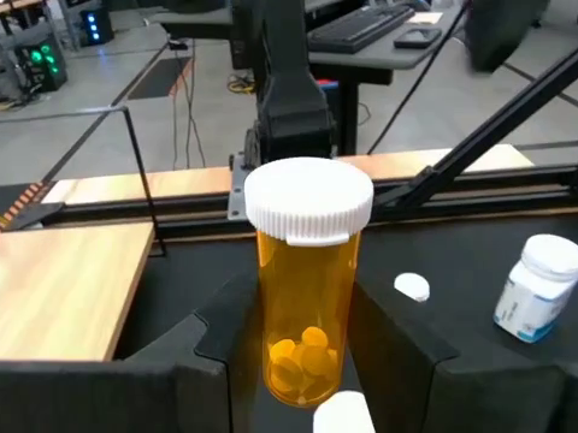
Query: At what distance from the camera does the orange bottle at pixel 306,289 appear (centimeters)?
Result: 8.1cm
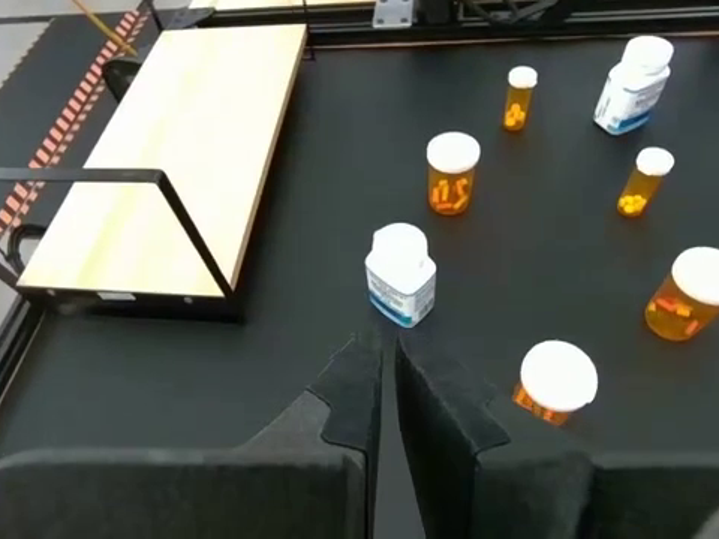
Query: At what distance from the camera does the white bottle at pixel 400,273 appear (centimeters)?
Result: 35.1cm
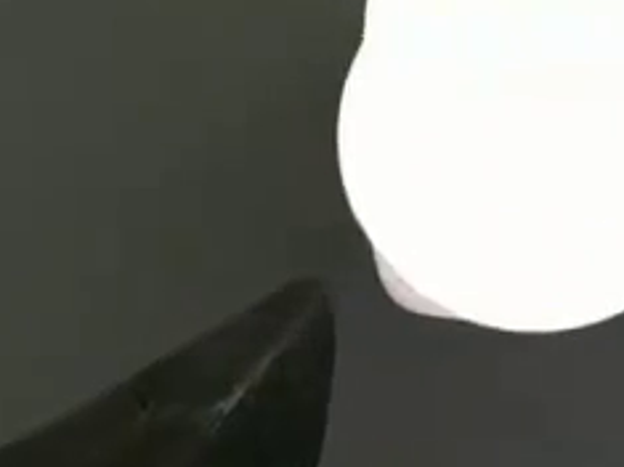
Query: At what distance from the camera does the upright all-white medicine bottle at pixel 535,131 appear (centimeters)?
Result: 8.4cm
